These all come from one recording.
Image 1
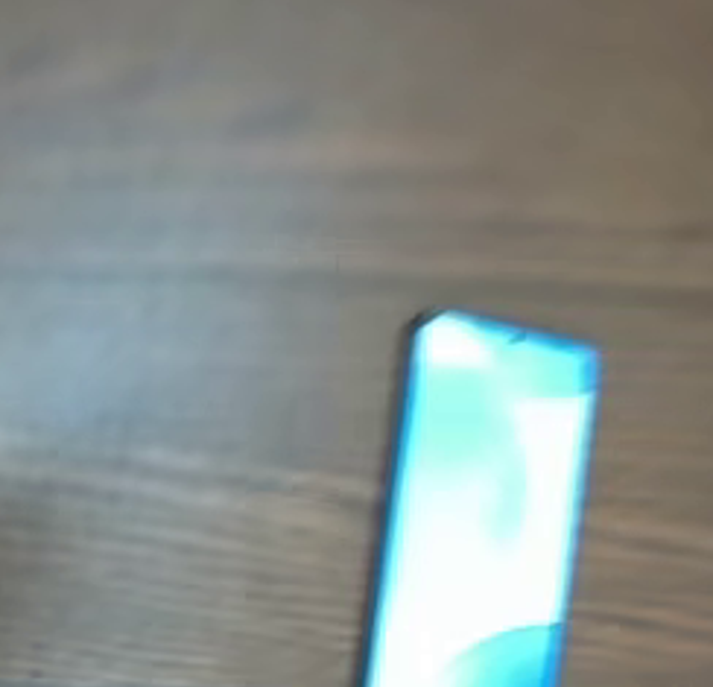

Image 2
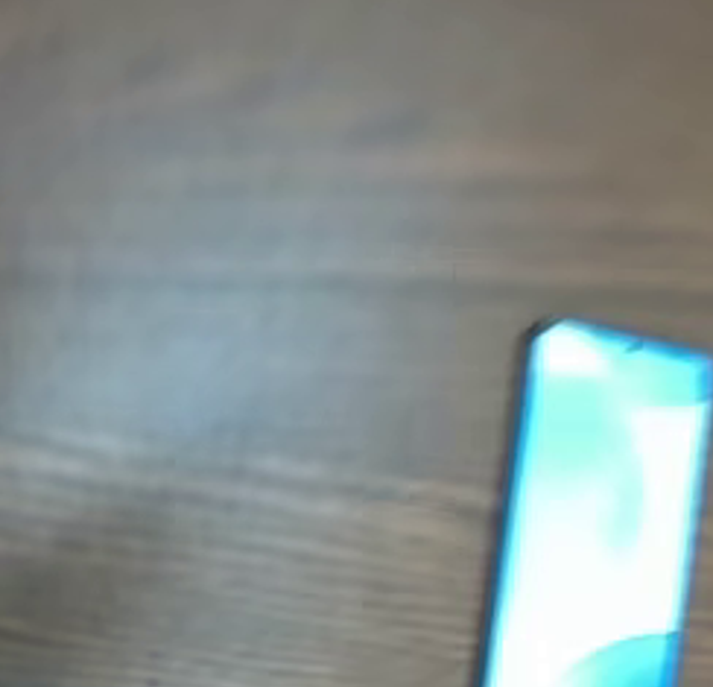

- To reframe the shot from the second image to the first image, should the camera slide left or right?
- right
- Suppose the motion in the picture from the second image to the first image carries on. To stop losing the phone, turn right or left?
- left
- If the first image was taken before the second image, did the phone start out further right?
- no
